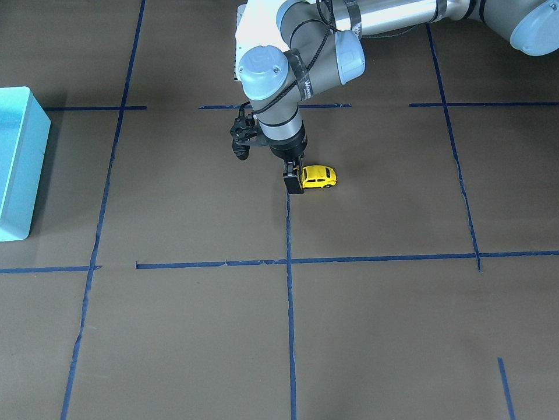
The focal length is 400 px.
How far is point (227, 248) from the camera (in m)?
0.838
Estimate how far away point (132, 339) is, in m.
0.757
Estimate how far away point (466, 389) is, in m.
0.747
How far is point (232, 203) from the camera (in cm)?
88.1
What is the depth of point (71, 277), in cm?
80.6
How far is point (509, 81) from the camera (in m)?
1.062
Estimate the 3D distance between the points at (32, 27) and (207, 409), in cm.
106.5
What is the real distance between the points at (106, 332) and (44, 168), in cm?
40.5
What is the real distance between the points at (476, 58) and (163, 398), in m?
1.092
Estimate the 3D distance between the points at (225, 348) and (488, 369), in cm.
49.8
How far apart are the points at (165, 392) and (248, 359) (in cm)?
15.6
